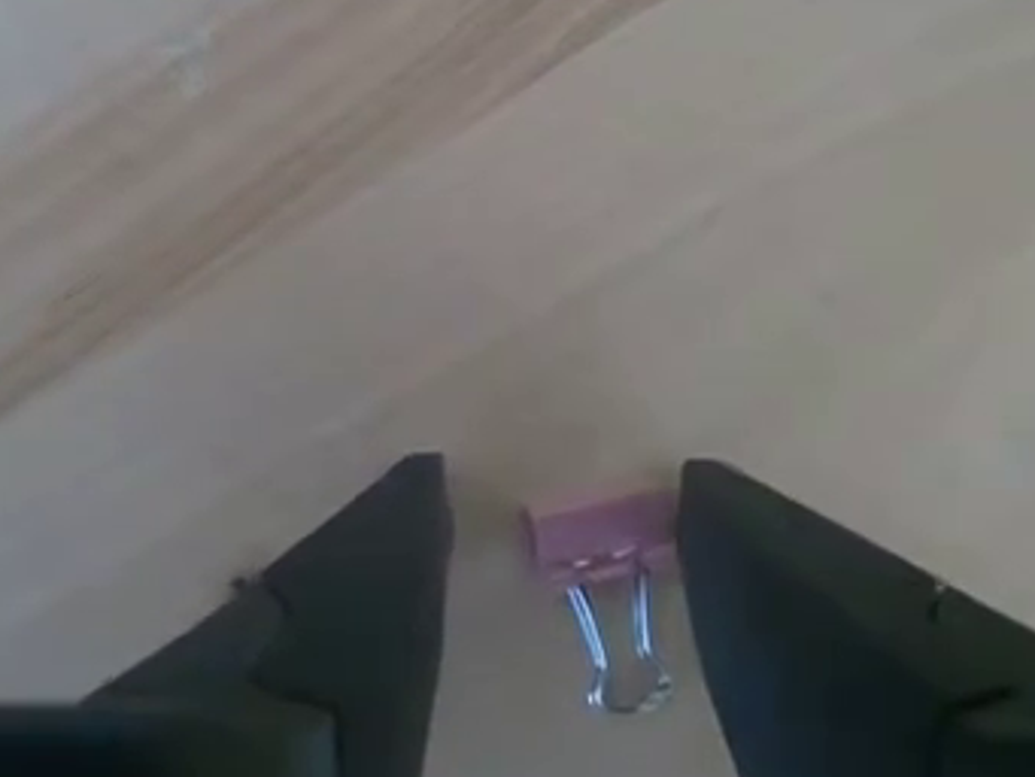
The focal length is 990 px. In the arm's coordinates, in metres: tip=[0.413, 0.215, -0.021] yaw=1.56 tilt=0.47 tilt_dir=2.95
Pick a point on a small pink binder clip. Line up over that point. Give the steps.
Small pink binder clip: at (605, 538)
Going straight down, the gripper lands at: (548, 522)
Error right in the picture ≈ 0.005 m
Error up in the picture ≈ -0.001 m
Picture right, in the arm's axes = (cos(yaw), sin(yaw)) = (cos(1.56), sin(1.56)) = (0.011, 1.000)
Picture up, in the arm's axes = (-sin(yaw), cos(yaw)) = (-1.000, 0.011)
Move = error right · picture right + error up · picture up = 0.005 · (0.011, 1.000) + (-0.001) · (-1.000, 0.011) = (0.001, 0.005) m
Target = tip + move = (0.413, 0.215) + (0.001, 0.005) = (0.414, 0.220) m
Distance to move = √(0.001² + 0.005²) = 0.005 m
Lined up before moving (within 0.02 m)? 0.005 < 0.02, so yes
